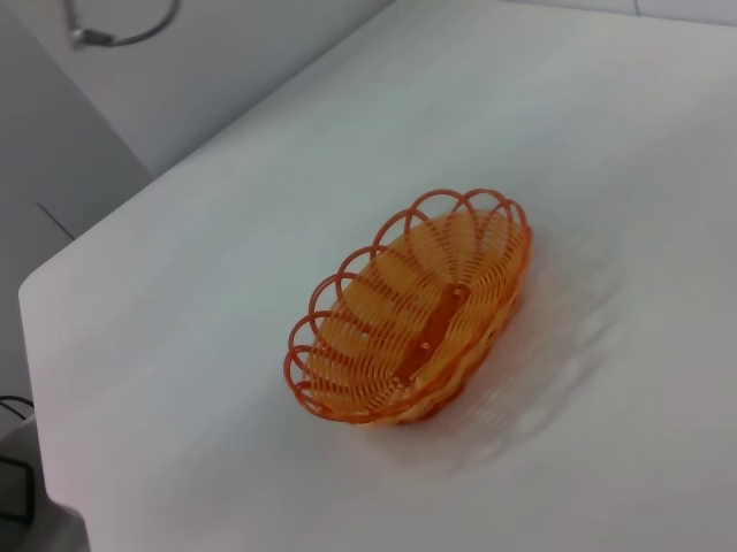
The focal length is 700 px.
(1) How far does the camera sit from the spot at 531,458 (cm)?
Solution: ~33.4 centimetres
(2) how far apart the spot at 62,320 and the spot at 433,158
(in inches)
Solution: ~15.9 inches
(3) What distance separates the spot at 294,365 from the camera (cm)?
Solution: ~46.6 centimetres
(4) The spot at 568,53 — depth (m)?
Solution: ~0.592 metres
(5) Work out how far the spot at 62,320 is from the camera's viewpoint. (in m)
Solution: ~0.698 metres
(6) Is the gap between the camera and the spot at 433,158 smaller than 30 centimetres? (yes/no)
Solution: no
